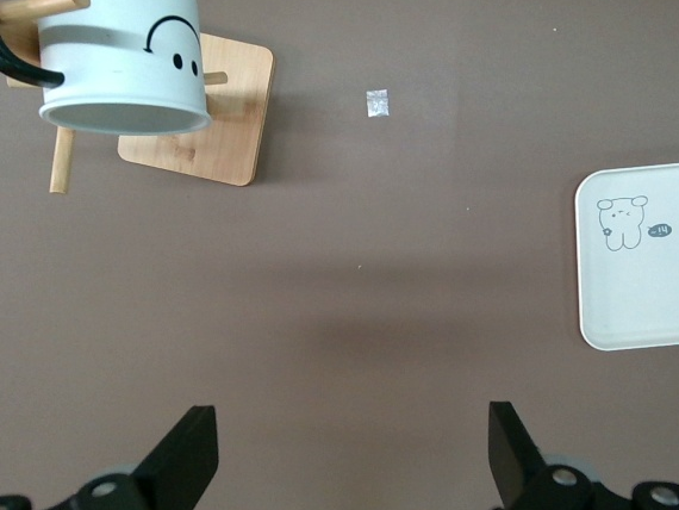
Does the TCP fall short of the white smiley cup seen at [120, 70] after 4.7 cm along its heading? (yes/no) yes
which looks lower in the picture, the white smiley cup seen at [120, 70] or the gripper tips the gripper tips
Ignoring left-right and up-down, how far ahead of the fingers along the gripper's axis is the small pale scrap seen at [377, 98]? 0.387 m
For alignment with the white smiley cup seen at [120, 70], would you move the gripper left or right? left
